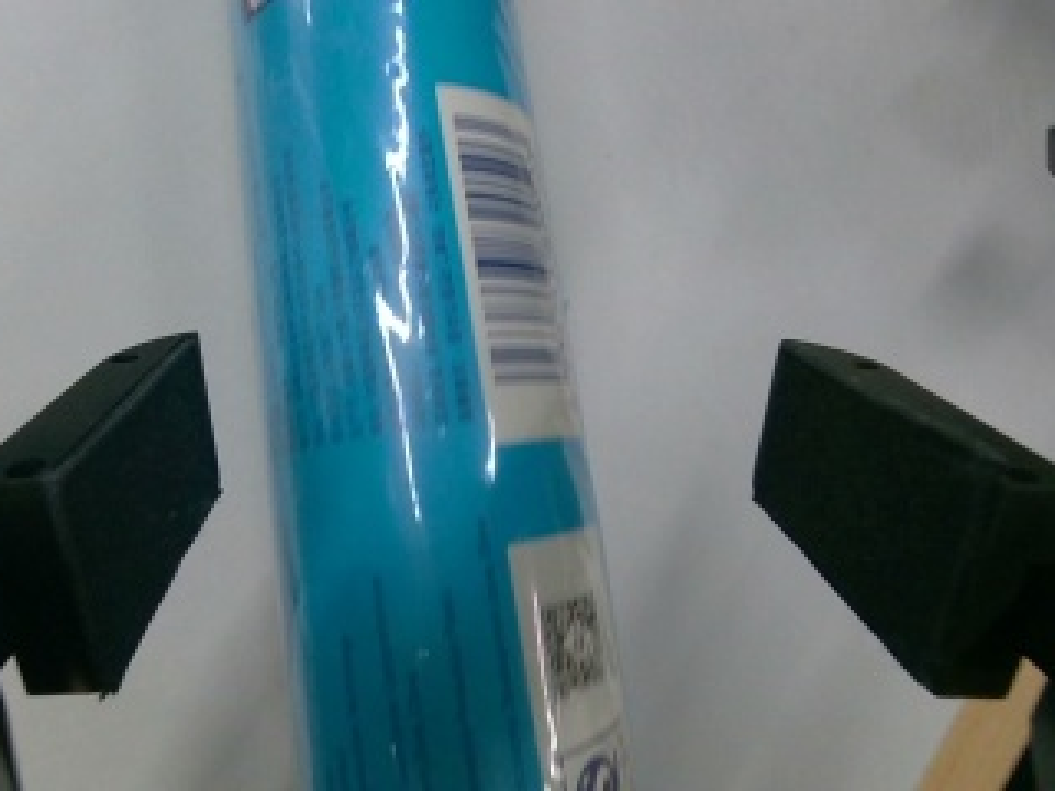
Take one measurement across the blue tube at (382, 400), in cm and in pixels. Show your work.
True span ~ 5.2 cm
Endpoints: (269, 412), (571, 381)
Apparent span = sqrt((571 - 269)**2 + (412 - 381)**2) = 304 px
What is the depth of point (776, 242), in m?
0.179
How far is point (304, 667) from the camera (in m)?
0.114
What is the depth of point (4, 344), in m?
0.168
